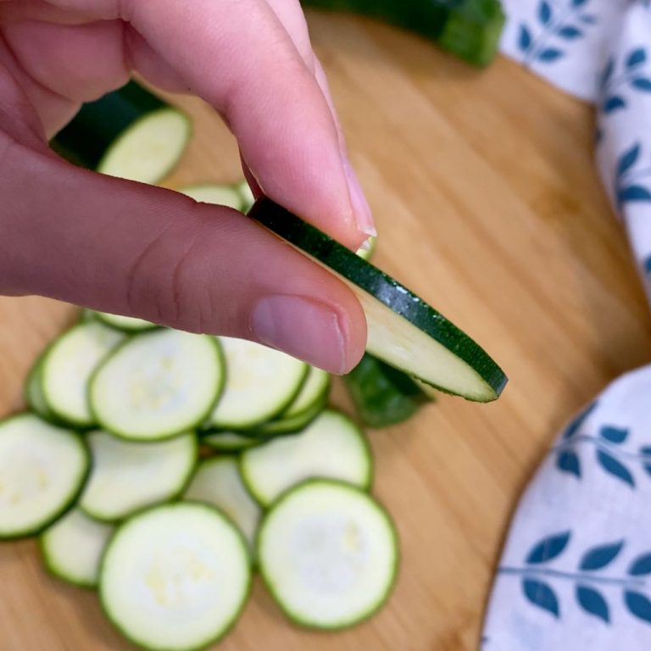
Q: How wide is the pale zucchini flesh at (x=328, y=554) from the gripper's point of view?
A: 47 millimetres
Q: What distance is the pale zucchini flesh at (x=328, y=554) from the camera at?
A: 334 millimetres
